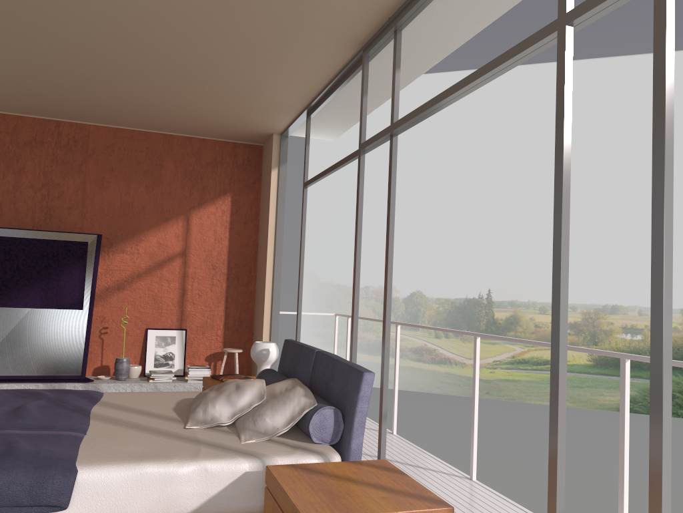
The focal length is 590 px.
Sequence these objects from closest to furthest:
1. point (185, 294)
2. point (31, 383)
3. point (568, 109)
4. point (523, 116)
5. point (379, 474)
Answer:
point (568, 109), point (379, 474), point (31, 383), point (185, 294), point (523, 116)

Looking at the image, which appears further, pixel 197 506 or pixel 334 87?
pixel 334 87

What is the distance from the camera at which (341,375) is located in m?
3.16

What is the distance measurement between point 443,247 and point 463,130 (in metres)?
4.66

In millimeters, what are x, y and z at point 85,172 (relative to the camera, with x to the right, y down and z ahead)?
(-2941, -968, 6784)

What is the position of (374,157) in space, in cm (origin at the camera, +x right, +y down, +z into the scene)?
(137, -407, 2449)

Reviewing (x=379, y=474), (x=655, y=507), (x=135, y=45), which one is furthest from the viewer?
(x=135, y=45)

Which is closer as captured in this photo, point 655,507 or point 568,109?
point 655,507

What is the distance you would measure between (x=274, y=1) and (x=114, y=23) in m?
1.26

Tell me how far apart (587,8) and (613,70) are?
22107 millimetres

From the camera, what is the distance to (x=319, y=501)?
2126 millimetres

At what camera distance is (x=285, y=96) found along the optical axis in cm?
561

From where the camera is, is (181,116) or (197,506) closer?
(197,506)

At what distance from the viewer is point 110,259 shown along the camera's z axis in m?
6.83

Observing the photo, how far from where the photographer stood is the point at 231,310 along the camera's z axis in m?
7.25

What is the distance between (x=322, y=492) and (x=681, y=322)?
21400 mm

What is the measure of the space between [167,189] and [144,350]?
1.92 metres

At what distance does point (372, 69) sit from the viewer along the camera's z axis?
4.86 metres

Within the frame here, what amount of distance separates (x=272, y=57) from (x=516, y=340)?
2.85 m

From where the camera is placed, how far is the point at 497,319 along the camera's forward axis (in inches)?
876

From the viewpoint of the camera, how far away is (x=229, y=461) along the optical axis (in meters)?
2.60

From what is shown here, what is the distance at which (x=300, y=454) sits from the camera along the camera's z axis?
8.96 feet

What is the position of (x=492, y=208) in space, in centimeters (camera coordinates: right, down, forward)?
(578, -185, 2264)
